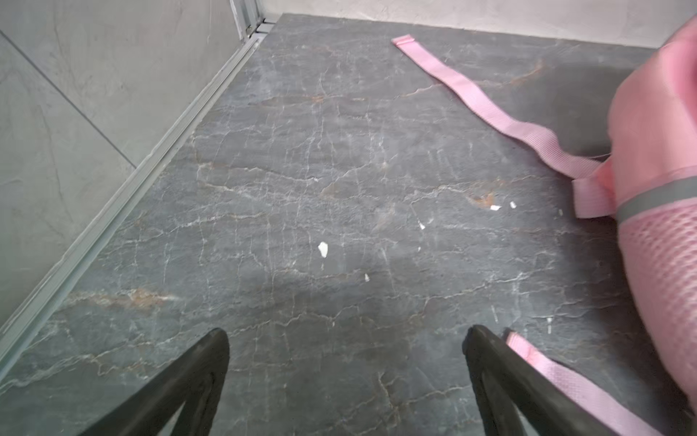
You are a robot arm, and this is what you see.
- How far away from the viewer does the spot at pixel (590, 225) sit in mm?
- 173 millimeters
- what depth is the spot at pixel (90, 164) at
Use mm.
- 228 millimeters
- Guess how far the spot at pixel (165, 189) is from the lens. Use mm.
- 196 millimeters
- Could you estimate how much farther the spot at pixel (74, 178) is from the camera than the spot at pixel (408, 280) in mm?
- 62 millimeters
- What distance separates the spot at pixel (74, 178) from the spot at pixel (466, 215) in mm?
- 335 millimeters
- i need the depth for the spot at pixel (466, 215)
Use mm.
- 179 millimeters
